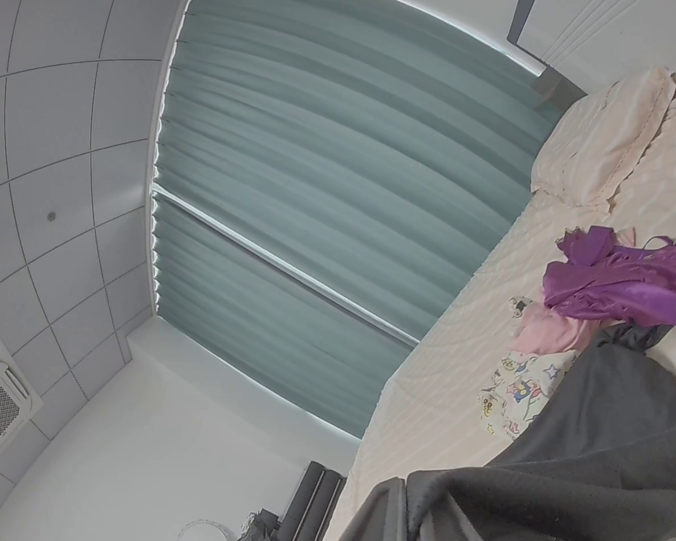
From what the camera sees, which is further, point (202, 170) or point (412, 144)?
point (202, 170)

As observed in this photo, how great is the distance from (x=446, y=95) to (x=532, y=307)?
1.363 meters

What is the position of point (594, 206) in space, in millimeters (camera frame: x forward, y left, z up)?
(527, -578, 178)

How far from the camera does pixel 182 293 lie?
2936mm

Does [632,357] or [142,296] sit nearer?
[632,357]

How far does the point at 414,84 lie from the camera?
1.443 m

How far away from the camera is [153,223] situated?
267.6cm

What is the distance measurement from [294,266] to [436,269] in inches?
40.28

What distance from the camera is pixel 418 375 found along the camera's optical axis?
4.149 feet

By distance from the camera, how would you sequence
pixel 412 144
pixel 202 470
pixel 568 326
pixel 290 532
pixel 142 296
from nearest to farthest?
1. pixel 568 326
2. pixel 412 144
3. pixel 290 532
4. pixel 202 470
5. pixel 142 296

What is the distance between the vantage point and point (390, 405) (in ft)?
4.728

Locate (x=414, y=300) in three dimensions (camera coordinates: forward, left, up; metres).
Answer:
(1.949, -0.511, -0.198)

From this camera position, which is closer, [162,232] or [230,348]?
[162,232]

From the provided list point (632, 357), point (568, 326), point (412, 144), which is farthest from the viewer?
point (412, 144)

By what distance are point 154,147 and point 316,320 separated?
1.964 metres

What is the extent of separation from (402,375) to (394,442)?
1.983 feet

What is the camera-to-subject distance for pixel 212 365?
3.082 m

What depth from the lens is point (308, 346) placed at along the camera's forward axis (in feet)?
8.300

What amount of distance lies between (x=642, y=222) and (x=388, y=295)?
1672 millimetres

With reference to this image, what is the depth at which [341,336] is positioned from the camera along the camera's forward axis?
2.329 m

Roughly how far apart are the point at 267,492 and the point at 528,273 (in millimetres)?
2954

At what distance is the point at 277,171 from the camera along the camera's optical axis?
1961 millimetres

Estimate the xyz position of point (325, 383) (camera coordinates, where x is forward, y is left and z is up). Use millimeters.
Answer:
(2676, 140, -1058)
